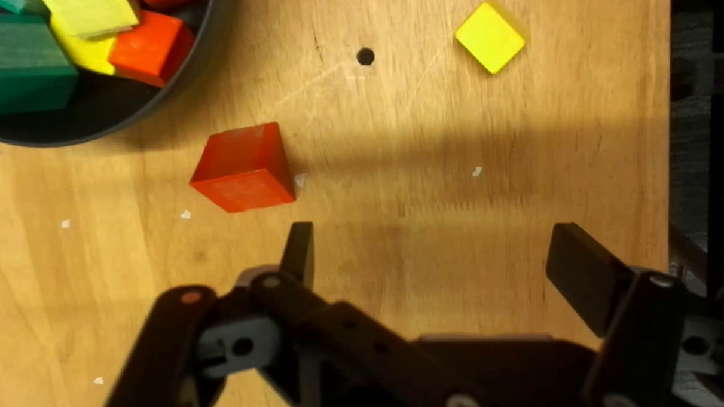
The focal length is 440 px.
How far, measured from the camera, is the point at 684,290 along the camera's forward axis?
4.55 inches

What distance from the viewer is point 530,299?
0.25 meters

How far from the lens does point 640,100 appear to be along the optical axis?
227mm

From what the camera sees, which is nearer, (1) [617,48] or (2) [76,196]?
(1) [617,48]

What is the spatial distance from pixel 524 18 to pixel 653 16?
6.2 centimetres

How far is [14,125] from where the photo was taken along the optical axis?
20.0 centimetres

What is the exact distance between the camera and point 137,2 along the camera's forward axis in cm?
21.4

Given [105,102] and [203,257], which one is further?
[203,257]

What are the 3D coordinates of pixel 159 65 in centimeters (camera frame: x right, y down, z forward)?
(-9.9, -6.8, 21.4)

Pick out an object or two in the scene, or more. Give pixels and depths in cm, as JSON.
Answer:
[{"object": "green block", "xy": [23, 75], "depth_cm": 19.4}, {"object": "red block", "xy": [150, 46], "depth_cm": 21.5}, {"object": "small yellow block", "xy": [490, 38], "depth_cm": 20.8}]

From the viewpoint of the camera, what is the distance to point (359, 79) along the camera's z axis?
236 mm

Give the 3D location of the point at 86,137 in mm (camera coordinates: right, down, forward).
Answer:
(-117, -28, 185)

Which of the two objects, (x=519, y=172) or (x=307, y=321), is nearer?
(x=307, y=321)

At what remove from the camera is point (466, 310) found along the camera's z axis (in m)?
0.26

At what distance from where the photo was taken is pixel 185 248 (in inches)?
10.32

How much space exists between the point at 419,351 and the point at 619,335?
0.04 meters

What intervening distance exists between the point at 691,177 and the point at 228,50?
1.00 metres

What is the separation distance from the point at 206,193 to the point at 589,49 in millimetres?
208
